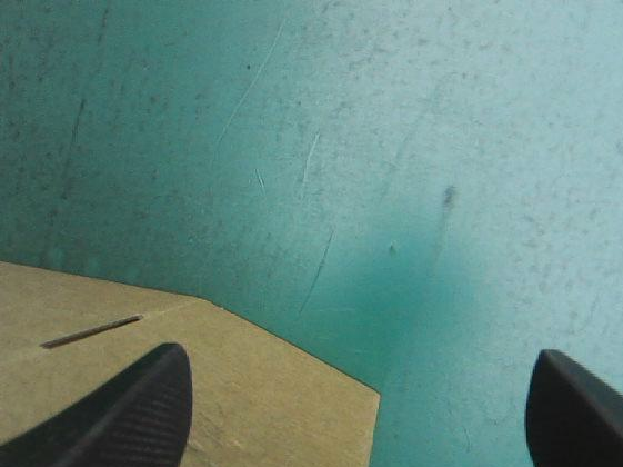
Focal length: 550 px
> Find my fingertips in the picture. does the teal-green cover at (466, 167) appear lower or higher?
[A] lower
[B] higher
[B]
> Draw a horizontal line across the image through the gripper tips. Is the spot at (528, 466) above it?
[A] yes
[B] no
[B]
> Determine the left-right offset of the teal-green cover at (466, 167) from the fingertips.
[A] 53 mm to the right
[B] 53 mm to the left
[A]
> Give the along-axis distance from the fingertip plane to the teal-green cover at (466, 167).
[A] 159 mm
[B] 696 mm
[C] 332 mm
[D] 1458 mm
[A]
